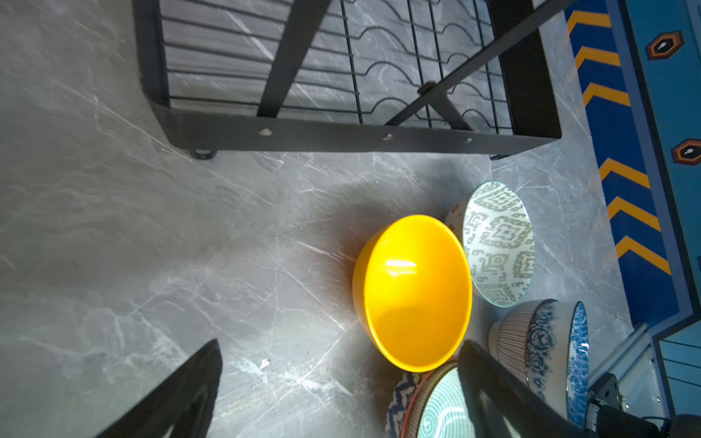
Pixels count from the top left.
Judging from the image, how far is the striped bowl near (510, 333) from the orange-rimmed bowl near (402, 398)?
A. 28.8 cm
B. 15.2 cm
B
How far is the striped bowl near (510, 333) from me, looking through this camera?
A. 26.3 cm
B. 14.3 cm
A
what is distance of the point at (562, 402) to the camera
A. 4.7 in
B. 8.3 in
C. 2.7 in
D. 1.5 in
B
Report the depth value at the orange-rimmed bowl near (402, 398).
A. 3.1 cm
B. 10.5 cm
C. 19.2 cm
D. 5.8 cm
C
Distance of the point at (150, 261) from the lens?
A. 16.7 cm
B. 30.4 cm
A
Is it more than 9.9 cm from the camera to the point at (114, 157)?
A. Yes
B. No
A
